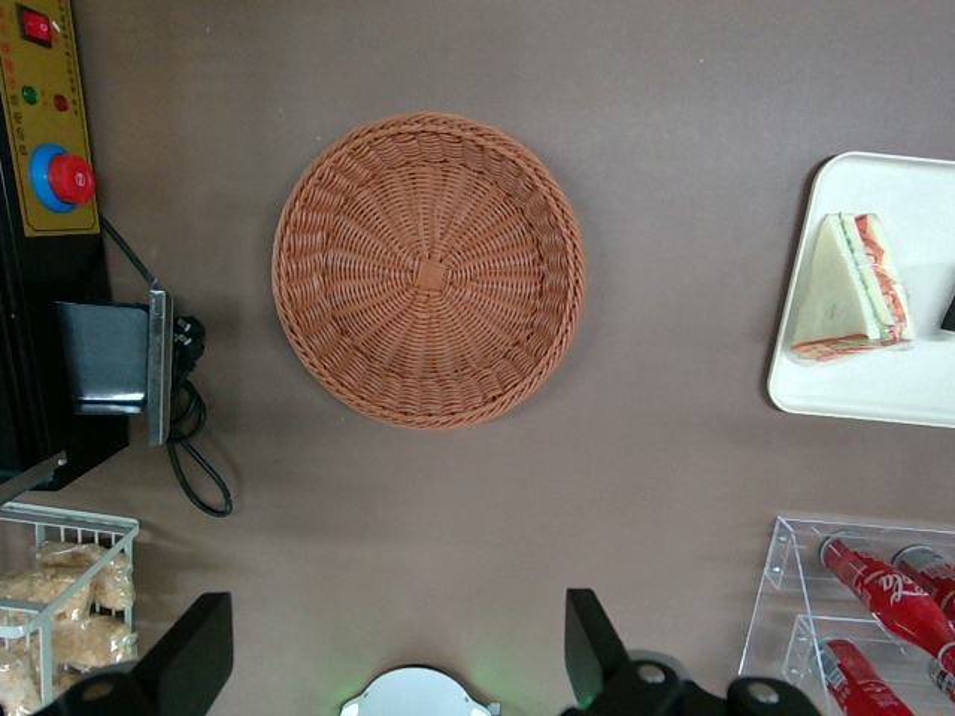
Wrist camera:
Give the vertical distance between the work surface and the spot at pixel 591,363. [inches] Roughly 0 inches.
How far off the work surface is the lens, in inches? Roughly 24 inches.
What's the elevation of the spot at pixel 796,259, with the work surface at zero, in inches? Roughly 0 inches.
